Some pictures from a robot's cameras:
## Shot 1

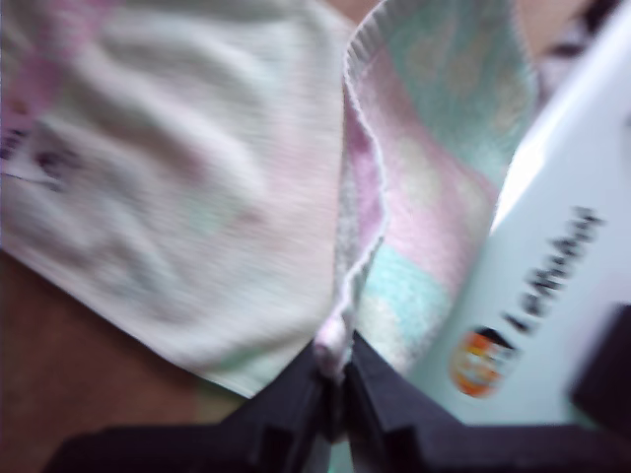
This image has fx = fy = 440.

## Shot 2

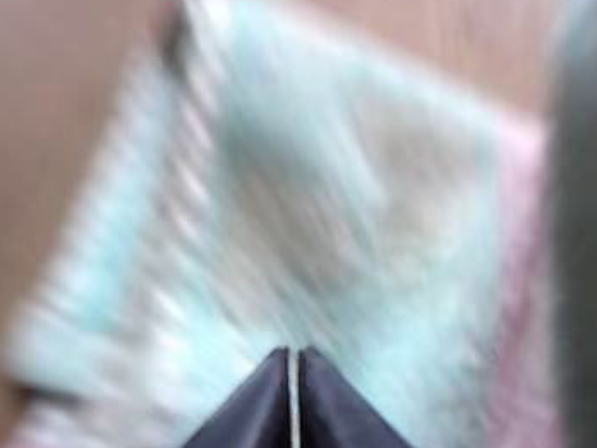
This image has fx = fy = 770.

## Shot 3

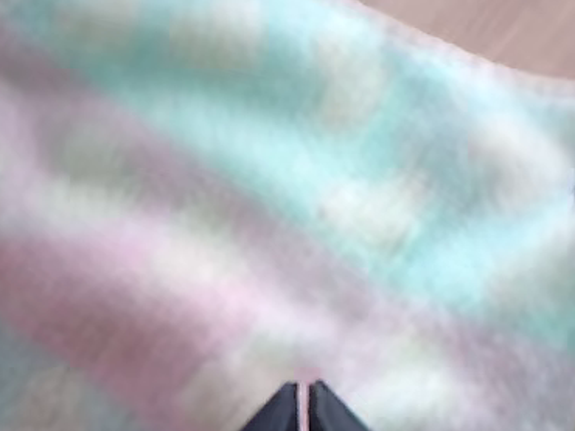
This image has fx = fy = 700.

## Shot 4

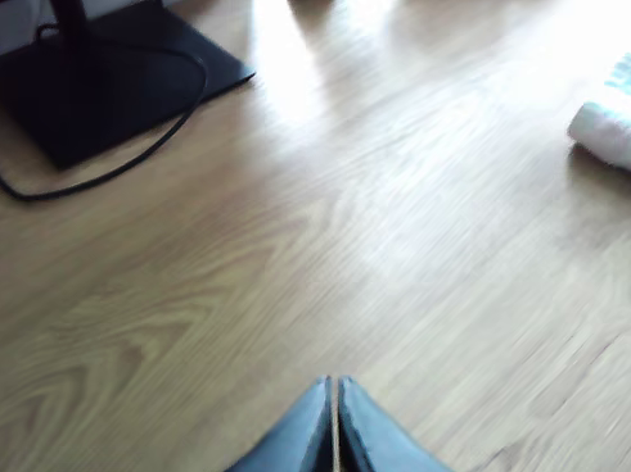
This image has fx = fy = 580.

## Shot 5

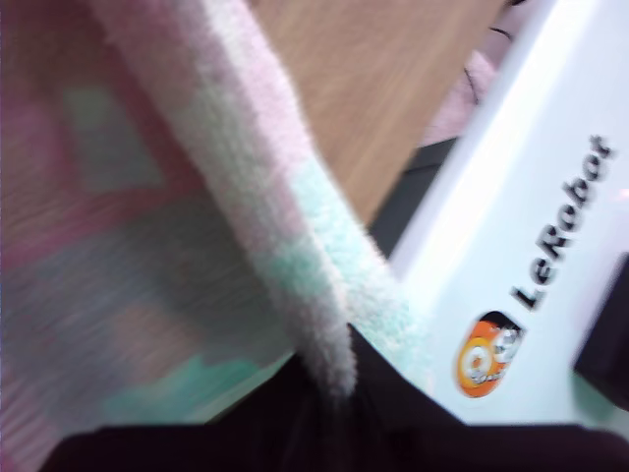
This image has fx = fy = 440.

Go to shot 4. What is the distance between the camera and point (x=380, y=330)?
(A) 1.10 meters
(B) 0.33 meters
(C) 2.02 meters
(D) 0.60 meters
(B)

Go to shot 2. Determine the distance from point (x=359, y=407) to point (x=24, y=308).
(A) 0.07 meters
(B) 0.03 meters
(A)

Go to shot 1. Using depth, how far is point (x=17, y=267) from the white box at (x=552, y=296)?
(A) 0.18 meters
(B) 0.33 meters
(B)

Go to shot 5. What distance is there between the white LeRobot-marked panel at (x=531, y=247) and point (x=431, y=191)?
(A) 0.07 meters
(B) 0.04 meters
(A)

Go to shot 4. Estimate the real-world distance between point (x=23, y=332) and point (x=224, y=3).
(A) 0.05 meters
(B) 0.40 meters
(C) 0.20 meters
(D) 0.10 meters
(B)

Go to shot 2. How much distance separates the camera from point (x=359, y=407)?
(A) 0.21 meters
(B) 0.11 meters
(B)

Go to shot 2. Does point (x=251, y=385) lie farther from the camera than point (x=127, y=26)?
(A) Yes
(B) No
(B)

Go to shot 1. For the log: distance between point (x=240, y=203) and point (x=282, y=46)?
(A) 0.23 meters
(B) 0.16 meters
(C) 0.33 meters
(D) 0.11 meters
(D)

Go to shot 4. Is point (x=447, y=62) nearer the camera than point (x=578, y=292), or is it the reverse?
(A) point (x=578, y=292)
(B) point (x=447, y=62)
(A)

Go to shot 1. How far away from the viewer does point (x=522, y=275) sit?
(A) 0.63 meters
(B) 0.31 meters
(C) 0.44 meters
(B)

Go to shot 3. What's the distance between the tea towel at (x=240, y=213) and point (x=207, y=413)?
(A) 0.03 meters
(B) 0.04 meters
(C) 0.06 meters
(C)

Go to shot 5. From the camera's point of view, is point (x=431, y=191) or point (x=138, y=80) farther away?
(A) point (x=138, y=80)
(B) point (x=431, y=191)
(B)

